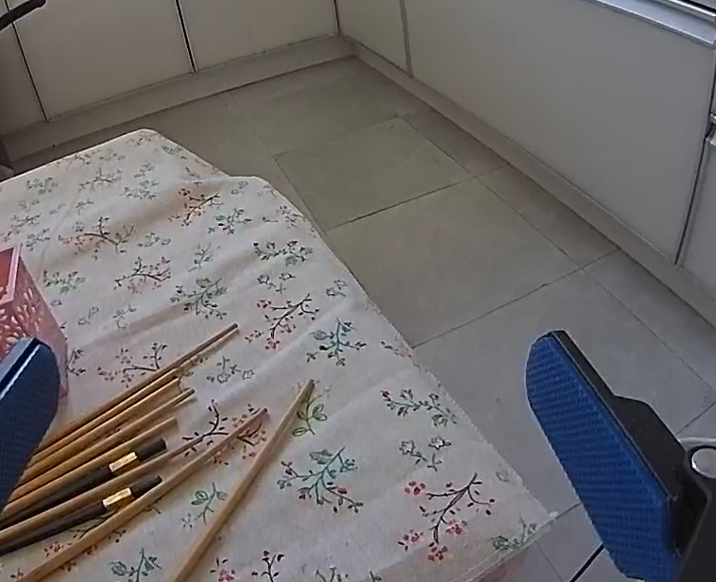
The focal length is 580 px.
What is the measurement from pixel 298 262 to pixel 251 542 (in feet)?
0.815

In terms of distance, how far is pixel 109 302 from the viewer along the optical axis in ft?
1.570

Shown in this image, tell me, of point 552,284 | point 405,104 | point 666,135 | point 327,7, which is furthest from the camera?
point 327,7

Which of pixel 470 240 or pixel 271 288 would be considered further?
pixel 470 240

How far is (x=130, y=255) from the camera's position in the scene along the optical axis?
527 millimetres

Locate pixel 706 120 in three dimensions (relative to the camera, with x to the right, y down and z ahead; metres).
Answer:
(0.385, -0.164, 0.533)

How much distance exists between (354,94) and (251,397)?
108.7 centimetres

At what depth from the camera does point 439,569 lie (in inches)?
11.49

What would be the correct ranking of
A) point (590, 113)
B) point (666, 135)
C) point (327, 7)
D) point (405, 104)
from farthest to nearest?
point (327, 7)
point (405, 104)
point (590, 113)
point (666, 135)

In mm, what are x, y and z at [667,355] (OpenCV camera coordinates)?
(399, 99, 677)

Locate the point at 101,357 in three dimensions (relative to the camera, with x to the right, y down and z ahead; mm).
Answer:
(-200, 59, 429)

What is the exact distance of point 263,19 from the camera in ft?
4.381

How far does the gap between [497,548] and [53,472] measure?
283 millimetres

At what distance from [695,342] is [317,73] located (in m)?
1.157

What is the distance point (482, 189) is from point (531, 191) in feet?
0.286

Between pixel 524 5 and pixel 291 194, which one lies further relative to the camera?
pixel 291 194

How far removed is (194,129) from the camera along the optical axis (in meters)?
1.303

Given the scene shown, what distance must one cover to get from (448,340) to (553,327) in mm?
142

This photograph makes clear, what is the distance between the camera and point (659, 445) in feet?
0.268

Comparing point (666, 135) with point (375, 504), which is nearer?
point (375, 504)

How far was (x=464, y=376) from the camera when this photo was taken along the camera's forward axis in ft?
2.327

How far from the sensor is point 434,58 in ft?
3.450

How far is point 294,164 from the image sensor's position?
1127mm
